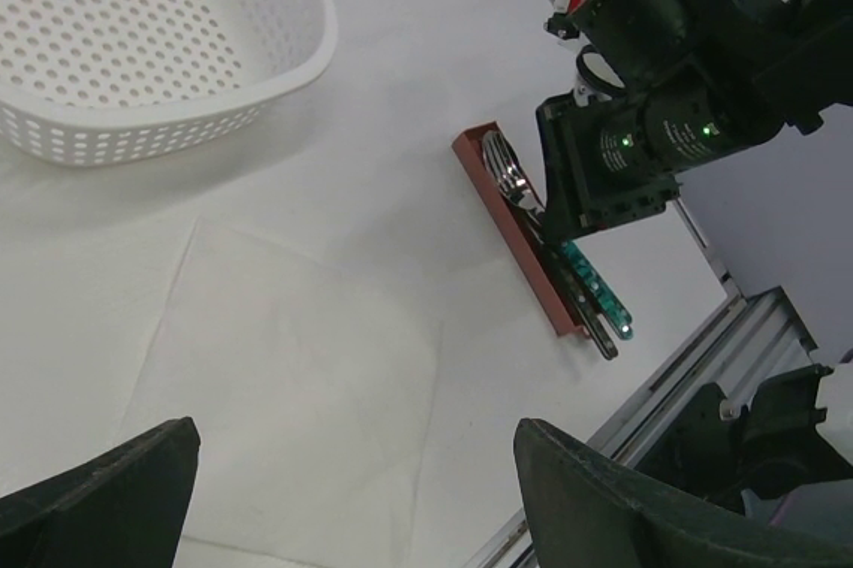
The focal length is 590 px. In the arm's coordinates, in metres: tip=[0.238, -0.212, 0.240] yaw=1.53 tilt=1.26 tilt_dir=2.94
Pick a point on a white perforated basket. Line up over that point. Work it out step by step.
White perforated basket: at (86, 79)
Where the gripper would land: (193, 507)
Error right in the picture ≈ -0.097 m
Error up in the picture ≈ 0.267 m
Picture right, in the arm's axes = (cos(yaw), sin(yaw)) = (cos(1.53), sin(1.53)) = (0.041, 0.999)
Picture up, in the arm's axes = (-sin(yaw), cos(yaw)) = (-0.999, 0.041)
Move = error right * picture right + error up * picture up = -0.097 * (0.041, 0.999) + 0.267 * (-0.999, 0.041) = (-0.271, -0.086) m
New position = tip + move = (0.238, -0.212) + (-0.271, -0.086) = (-0.033, -0.298) m
Length of the move = sqrt((-0.271)^2 + (-0.086)^2) = 0.284 m
Already lined up (within 0.02 m)? 0.284 >= 0.02, so no
